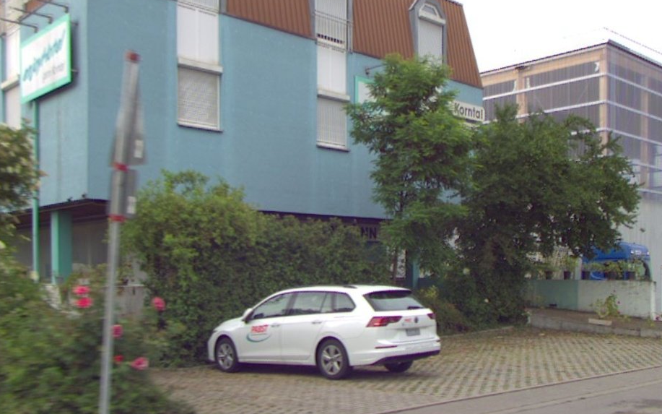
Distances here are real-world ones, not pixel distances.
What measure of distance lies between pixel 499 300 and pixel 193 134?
9.84 m

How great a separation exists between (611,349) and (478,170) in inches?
271

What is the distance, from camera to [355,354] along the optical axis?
10647 mm

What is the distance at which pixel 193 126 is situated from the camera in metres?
17.9

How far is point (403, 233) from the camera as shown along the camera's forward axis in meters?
17.6

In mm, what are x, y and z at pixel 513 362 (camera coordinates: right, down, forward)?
(3250, 2675, 12859)

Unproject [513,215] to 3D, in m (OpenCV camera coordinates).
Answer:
(5.22, 0.26, 21.05)

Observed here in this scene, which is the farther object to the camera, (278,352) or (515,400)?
(278,352)

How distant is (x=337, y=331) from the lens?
10919 mm

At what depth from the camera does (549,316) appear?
21427mm

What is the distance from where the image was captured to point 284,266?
50.5 ft

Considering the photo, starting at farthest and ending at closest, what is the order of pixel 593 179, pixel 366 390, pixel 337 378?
pixel 593 179
pixel 337 378
pixel 366 390

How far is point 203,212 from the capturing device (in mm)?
13912

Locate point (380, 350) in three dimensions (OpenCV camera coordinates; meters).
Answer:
(0.73, 2.03, 10.46)

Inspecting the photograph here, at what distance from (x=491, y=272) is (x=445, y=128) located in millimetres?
5470

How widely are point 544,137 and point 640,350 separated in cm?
647

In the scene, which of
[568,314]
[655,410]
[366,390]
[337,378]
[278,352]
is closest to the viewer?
[655,410]

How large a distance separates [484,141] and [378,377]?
10.8 meters

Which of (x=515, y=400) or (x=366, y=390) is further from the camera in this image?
(x=366, y=390)

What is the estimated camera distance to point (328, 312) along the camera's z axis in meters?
11.2

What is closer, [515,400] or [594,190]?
[515,400]

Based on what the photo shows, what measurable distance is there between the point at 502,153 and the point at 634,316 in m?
6.45

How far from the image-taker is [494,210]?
21414 mm
